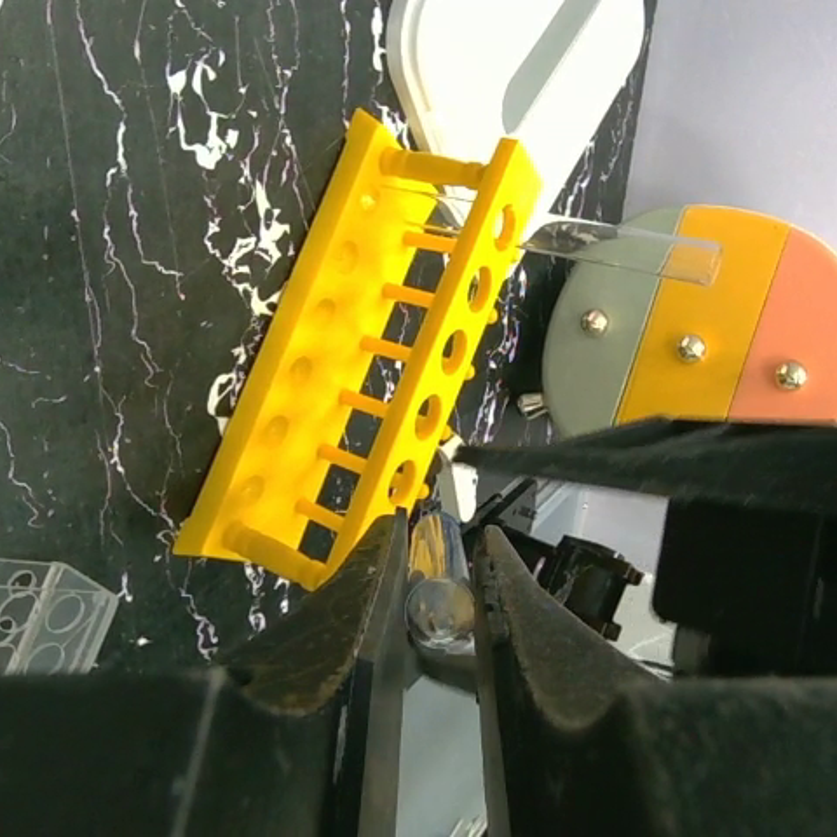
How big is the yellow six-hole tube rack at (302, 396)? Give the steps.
Physical size: about 21.4 cm
Edge pixels: (277, 572), (450, 159)
Size in pixels = sqrt((450 - 277)^2 + (572 - 159)^2) = 448 px
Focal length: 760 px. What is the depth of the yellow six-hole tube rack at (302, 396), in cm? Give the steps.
Depth = focal length * physical size / size in pixels = 760 * 21.4 / 448 = 36.3 cm
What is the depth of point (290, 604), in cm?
45.6
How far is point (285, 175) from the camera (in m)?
0.348
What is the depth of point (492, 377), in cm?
60.6
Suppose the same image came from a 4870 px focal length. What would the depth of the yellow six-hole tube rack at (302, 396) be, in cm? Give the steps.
Depth = focal length * physical size / size in pixels = 4870 * 21.4 / 448 = 232.6 cm
